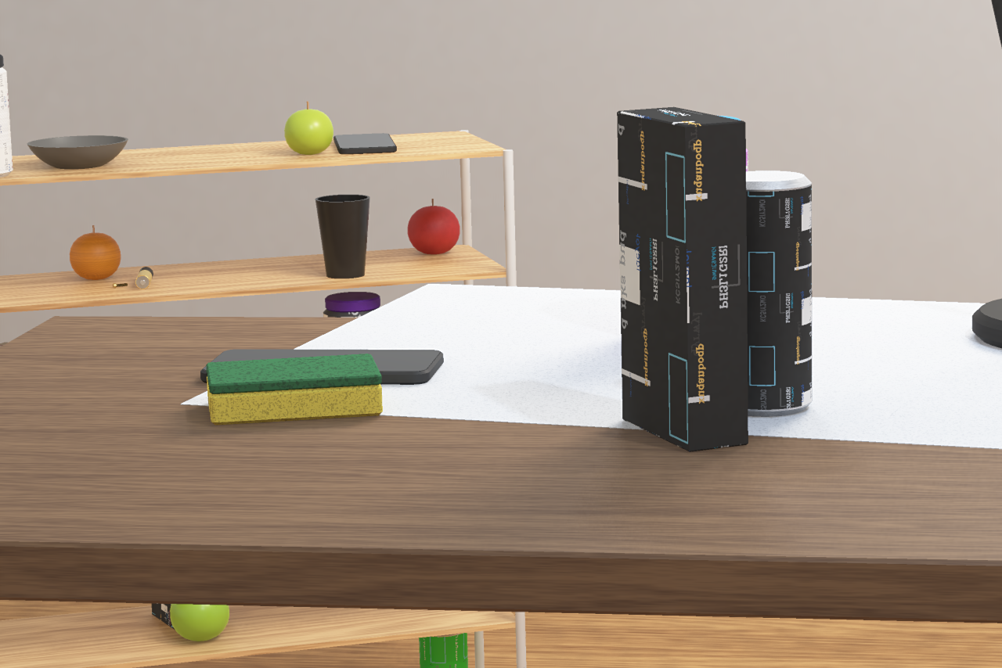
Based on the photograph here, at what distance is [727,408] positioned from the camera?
135.7 cm

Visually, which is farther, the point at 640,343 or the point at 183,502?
the point at 640,343

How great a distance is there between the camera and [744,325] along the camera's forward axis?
1.352 meters

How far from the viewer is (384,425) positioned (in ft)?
4.708

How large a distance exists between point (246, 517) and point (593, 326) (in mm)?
501

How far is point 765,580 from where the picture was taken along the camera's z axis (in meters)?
1.159

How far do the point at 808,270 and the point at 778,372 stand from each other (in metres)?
0.060

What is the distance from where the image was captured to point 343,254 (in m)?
3.231

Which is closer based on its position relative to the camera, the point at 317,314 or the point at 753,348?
the point at 753,348

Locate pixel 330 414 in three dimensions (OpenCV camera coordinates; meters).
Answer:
(-0.098, 0.046, 1.452)

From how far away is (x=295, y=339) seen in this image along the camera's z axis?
1.688 metres

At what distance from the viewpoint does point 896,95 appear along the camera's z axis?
454.6cm

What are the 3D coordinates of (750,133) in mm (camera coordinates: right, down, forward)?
(464, -373, 4707)

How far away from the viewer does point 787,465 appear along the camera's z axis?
132.2cm

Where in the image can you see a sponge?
(293, 389)

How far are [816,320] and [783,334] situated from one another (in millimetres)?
292

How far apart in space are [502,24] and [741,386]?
11.927ft

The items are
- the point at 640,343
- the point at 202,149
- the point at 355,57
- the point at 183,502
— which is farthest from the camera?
the point at 355,57
